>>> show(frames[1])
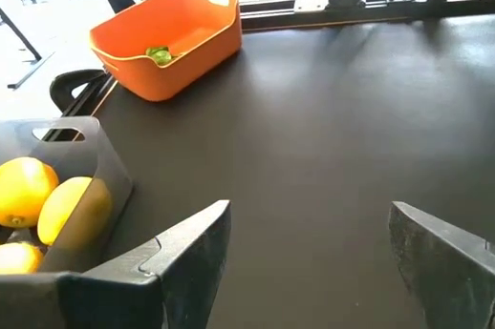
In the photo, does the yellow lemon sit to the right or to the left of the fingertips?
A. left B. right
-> A
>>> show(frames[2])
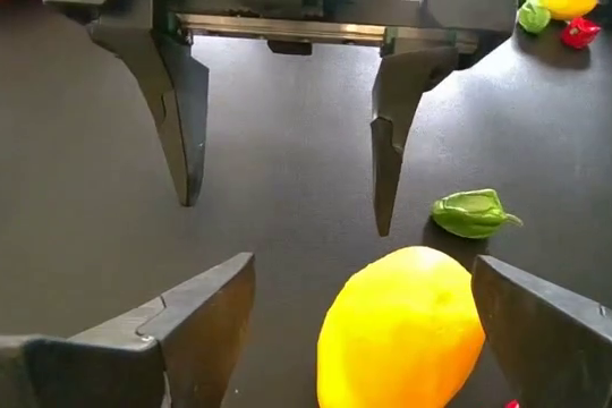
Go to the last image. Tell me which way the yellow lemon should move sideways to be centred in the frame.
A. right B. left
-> B
